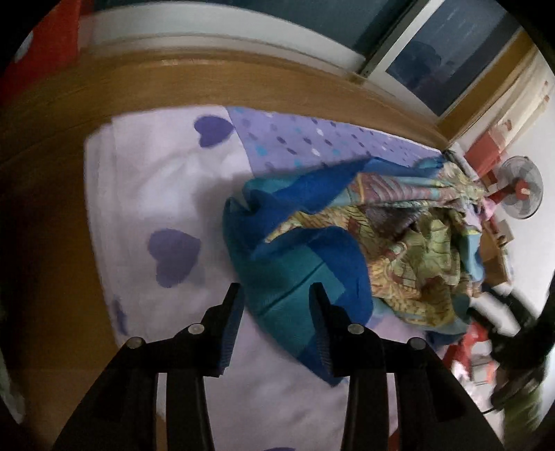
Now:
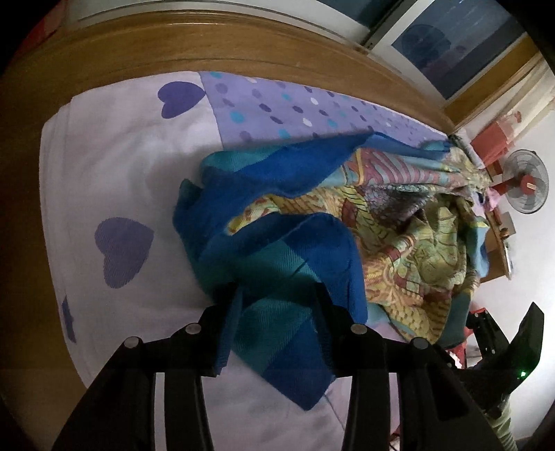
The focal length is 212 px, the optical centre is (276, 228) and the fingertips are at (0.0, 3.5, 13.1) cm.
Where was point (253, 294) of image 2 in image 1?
[282, 288]
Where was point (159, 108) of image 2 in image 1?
[196, 138]
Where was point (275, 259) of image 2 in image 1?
[300, 261]
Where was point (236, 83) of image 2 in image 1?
[256, 117]
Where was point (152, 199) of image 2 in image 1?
[198, 215]
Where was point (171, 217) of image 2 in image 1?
[216, 229]
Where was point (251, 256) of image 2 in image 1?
[282, 260]
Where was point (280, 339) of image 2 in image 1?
[308, 327]
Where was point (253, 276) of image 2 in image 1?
[283, 275]
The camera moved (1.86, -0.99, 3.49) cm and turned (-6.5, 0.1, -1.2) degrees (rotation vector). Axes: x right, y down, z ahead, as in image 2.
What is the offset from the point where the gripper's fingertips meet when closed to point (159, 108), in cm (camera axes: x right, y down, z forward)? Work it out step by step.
In image 1: (196, 138)
Lens distortion: too large to triangulate
Depth by eye ≈ 12.2 cm
Right of the camera ≈ -8.8 cm
Down from the camera ≈ -9.1 cm
From the fingertips = (right, down, depth) − fingertips = (-8.8, -9.1, 12.2) − (0.0, 3.5, 13.1) = (-8.8, -12.6, -0.9) cm
Between the fingers? no
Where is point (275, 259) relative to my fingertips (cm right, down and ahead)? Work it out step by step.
In image 1: (300, 261)
Lens distortion: small
Without the rotation = (300, 261) rotated by (6.5, -0.1, 1.2) degrees = (299, 237)
Disparity in x = 299 − 275 = 24 px
Pixels from centre = 299 − 276 = 23 px
Depth = (focal length × move right − pixels from centre × move ahead) / disparity = (212 × 1.86 − 23 × 3.49) / 24 = (394.32 − 80.27) / 24 = 314.05 / 24 = 13.1 cm
Right of the camera = (x − centre x) × depth / focal length = (275 − 276) × 13.1 / 212 = -0.1 cm
Down from the camera = (y − centre y) × depth / focal length = (259 − 228) × 13.1 / 212 = 1.9 cm
From the fingertips = (right, down, depth) − fingertips = (-0.1, 1.9, 13.1) − (0.0, 3.5, 13.1) = (-0.1, -1.6, 0.0) cm
Between the fingers? maybe
